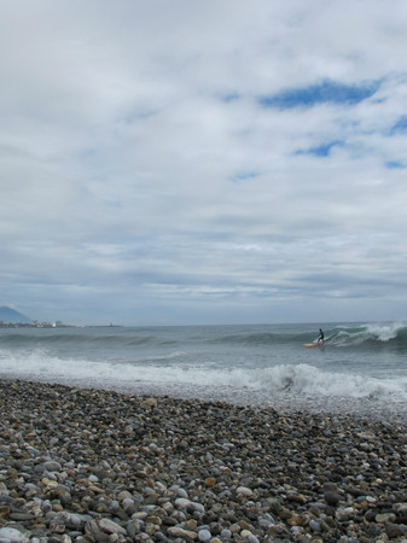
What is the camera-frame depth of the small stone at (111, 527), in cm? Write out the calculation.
Edge pixels: (98, 520), (124, 534)
Actual span across the view ≈ 23.2 cm
Apparent span = √((124 − 98)² + (534 − 520)²) = 30 px
Focal length ≈ 470 px
Distance = focal length × actual span ÷ apparent span = 470 × 23.2 ÷ 30 = 363.5 cm
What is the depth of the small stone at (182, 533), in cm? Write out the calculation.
Edge pixels: (166, 529), (197, 537)
Actual span across the view ≈ 26.1 cm
Apparent span = √((197 − 166)² + (537 − 529)²) = 32 px
Distance = focal length × actual span ÷ apparent span = 470 × 26.1 ÷ 32 = 383.3 cm
